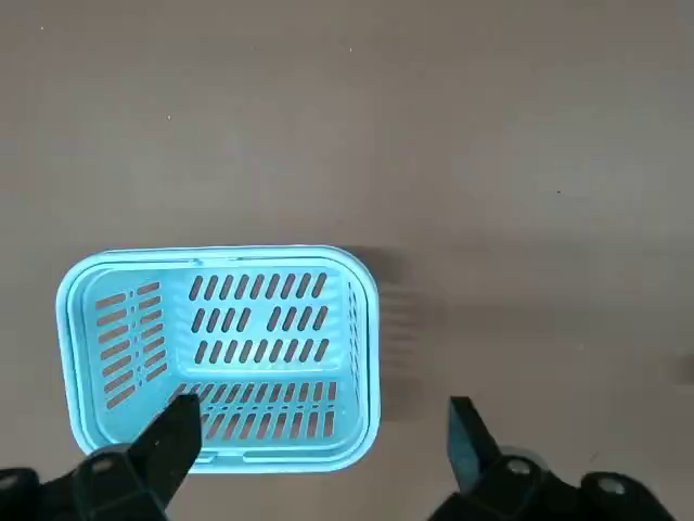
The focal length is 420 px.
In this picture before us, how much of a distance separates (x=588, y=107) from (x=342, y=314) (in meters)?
0.430

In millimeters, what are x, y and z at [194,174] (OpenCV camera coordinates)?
(-211, -126, 575)

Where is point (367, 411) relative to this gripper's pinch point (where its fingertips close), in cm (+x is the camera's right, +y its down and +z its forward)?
(2.7, 10.0, 28.1)

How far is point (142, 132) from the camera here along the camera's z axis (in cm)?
56.8

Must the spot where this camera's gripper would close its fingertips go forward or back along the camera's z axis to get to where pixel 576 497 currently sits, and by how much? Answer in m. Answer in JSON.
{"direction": "back", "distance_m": 0.063}

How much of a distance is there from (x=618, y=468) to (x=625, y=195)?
0.401 m

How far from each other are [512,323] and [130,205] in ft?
1.838

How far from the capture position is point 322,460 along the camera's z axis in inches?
17.08

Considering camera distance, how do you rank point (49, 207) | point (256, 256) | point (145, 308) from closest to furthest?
1. point (256, 256)
2. point (145, 308)
3. point (49, 207)

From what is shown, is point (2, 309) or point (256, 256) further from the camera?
point (2, 309)

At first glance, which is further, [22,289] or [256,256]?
[22,289]

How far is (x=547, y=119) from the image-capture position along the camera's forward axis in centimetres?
55.4

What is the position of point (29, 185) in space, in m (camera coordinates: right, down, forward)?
(-0.445, -0.114, 0.581)

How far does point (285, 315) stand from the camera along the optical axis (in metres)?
0.598

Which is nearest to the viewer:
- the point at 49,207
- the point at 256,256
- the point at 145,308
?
the point at 256,256

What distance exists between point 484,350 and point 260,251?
36.4 cm

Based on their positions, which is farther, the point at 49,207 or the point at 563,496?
the point at 49,207

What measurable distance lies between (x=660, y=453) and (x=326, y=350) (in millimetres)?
516

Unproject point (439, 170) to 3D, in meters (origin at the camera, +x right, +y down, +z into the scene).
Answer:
(0.122, -0.129, 0.567)

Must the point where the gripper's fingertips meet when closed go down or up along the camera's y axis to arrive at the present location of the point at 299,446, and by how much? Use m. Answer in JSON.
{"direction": "down", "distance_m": 0.144}

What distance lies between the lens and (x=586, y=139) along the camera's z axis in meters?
0.557

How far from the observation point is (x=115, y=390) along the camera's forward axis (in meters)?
0.481

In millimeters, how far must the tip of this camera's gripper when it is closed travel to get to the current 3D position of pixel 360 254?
435

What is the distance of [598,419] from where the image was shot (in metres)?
0.611

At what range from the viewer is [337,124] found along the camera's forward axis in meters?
0.561

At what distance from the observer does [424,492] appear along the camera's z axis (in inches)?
24.92

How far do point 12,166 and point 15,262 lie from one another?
0.134m
